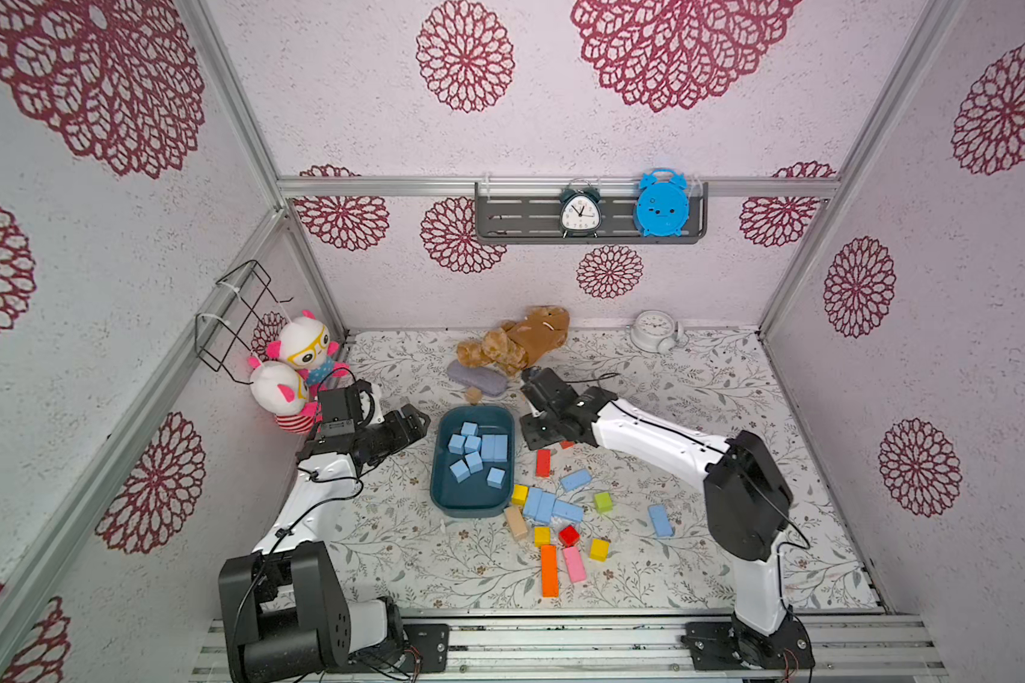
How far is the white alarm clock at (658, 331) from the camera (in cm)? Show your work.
Physical size ≈ 14.3 cm
Edge pixels: (630, 331), (685, 331)
Size in pixels = 685 − 630 = 55 px
Focal length ≈ 450 px
Distance from the camera = focal length × physical size / size in pixels = 450 × 14.3 / 55 = 117.0 cm
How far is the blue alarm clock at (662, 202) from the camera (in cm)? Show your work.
Physical size ≈ 10.9 cm
Edge pixels: (635, 202), (690, 202)
Size in pixels = 690 − 635 = 55 px
Distance from the camera = focal length × physical size / size in pixels = 450 × 10.9 / 55 = 89.2 cm
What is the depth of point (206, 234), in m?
0.768
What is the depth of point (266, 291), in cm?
86.7
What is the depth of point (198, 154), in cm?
75.0
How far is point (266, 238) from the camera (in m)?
0.899
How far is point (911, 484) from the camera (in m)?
0.809
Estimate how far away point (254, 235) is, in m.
0.899
